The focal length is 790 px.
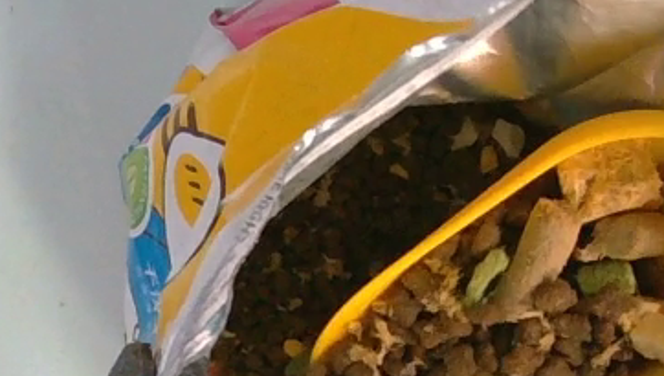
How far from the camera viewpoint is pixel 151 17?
1.379 ft

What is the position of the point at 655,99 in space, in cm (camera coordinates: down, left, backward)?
(-1.9, -7.0, -19.5)

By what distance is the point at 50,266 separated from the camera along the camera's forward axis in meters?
0.416

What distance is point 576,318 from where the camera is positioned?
0.200 metres

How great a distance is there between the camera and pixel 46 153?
1.375 feet

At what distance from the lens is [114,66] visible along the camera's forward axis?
42.0 centimetres

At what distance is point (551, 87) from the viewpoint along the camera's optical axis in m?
0.209

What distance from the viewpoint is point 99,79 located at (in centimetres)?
42.0

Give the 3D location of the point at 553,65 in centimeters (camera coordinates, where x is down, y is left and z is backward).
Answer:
(-2.8, -4.9, -19.8)

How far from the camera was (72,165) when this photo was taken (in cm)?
41.8
